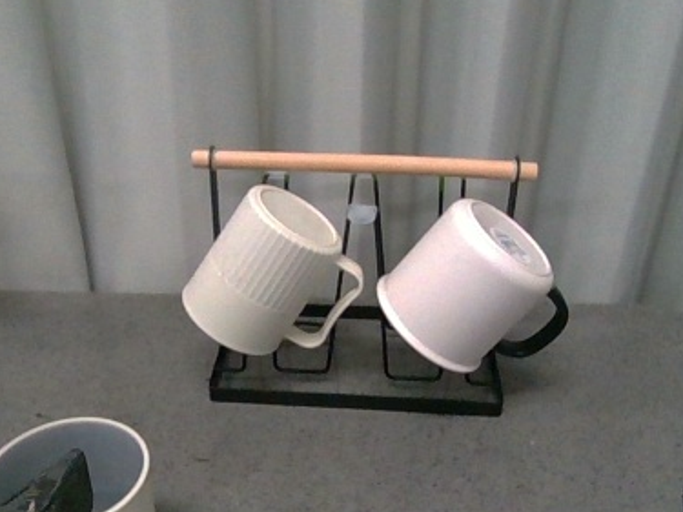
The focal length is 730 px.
> Is it the case that the point at (370,174) is closer to the camera than the point at (399,122)? (Y/N)
Y
> If I'm looking through this camera, how far away is the point at (397,121)? [metres]
0.665 metres
> Please compute the straight-line distance between the point at (397,121) and the point at (587,325). [metres]
0.256 metres
> What is the distance between the camera and the point at (587,325)? [metres]
0.675 metres
> I need to know if the point at (2,261) is closer than 0.3 metres to the camera. (Y/N)
N
> What depth does the camera see the point at (558,90) at? [metres]
0.660 metres
